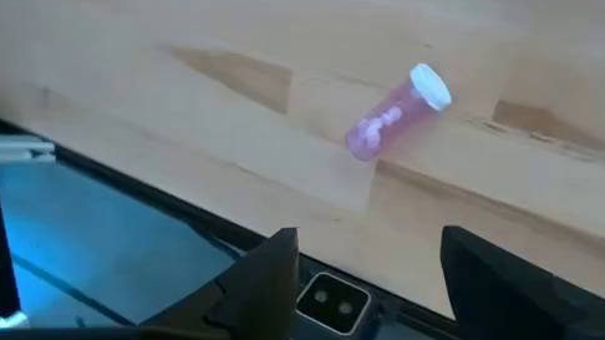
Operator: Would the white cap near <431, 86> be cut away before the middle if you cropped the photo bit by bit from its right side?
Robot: yes
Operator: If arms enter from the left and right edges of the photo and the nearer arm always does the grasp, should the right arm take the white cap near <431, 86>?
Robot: yes
